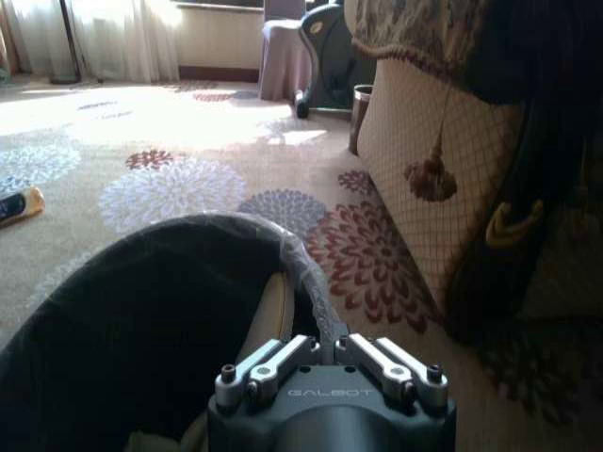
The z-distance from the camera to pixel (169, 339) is 25.0 centimetres.
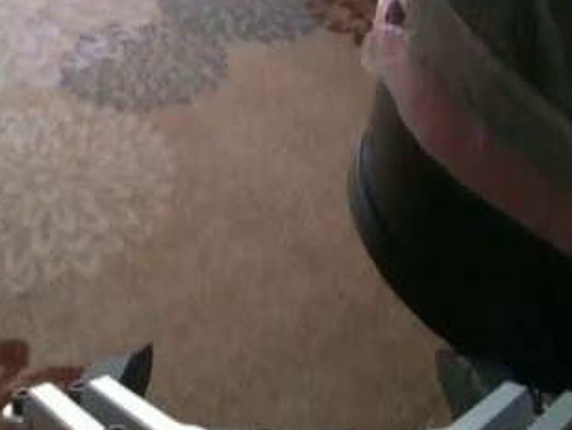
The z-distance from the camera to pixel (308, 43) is 108.8 centimetres.
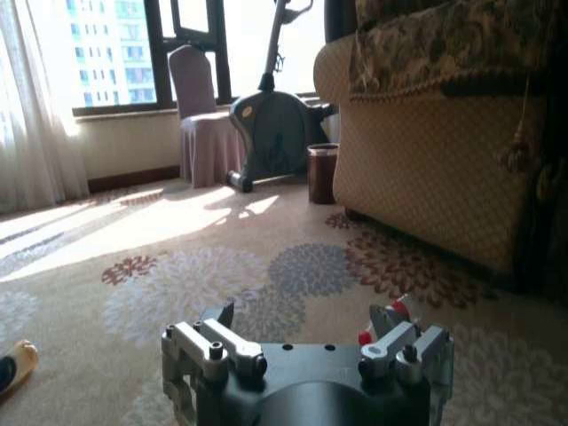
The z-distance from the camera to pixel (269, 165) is 231.5 centimetres.
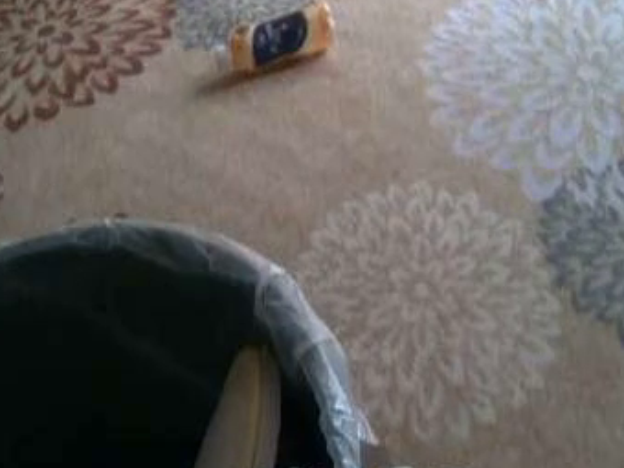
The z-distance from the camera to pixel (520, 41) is 111.2 centimetres.
